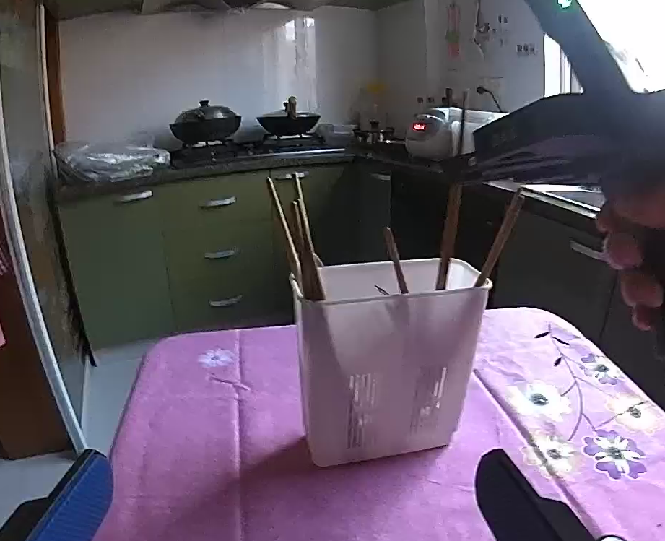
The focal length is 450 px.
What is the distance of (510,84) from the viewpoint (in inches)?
68.96

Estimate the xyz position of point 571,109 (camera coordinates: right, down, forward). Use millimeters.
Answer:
(108, -75, 170)

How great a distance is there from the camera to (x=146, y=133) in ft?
6.653

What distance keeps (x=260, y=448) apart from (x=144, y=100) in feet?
6.868

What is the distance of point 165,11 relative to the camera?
188.5 centimetres

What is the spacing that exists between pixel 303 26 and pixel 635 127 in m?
2.465

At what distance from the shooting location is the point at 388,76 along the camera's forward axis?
2392 millimetres

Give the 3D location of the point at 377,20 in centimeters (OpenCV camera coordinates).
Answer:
(29.4, -151.1, 236.7)

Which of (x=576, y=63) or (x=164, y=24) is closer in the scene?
(x=576, y=63)

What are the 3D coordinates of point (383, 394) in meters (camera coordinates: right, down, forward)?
(0.040, 0.096, 0.336)

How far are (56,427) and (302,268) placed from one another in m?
1.350

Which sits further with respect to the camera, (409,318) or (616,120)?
(409,318)

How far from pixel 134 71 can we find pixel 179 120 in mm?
459

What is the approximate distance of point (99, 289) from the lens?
5.571ft

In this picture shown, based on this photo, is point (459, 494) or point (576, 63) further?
point (459, 494)

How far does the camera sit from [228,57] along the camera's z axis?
2103 millimetres

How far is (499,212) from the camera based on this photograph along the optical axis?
1.250 meters

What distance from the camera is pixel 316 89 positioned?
2.364 metres

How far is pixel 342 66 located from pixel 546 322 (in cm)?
219.3

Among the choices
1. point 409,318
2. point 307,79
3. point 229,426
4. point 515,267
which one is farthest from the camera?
point 307,79

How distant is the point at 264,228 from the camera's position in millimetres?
1914

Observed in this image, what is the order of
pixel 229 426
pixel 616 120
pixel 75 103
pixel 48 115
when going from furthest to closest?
1. pixel 75 103
2. pixel 48 115
3. pixel 229 426
4. pixel 616 120

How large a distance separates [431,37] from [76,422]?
233.2cm
